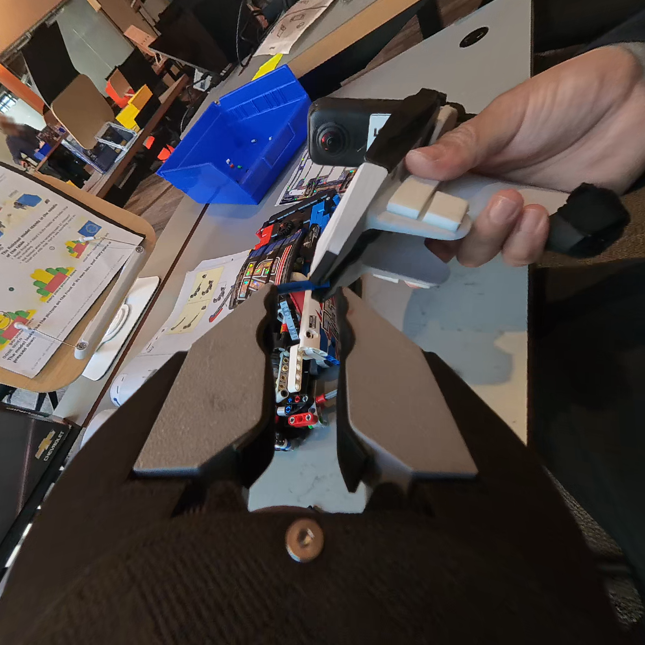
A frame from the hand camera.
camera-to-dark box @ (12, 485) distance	0.459 m.
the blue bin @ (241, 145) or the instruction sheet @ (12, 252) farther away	The blue bin.
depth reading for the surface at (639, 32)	0.164 m.
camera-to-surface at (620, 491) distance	0.240 m.
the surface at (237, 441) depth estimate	0.068 m.
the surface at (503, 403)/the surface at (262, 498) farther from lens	The surface at (262, 498).
